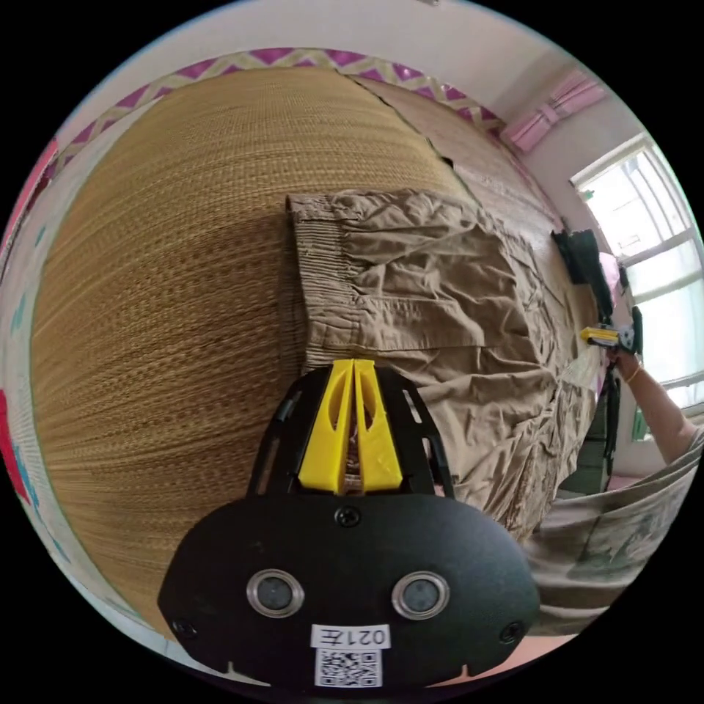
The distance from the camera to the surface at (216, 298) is 22 cm.
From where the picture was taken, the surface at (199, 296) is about 21 cm away.
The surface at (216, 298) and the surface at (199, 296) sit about 3 cm from each other.
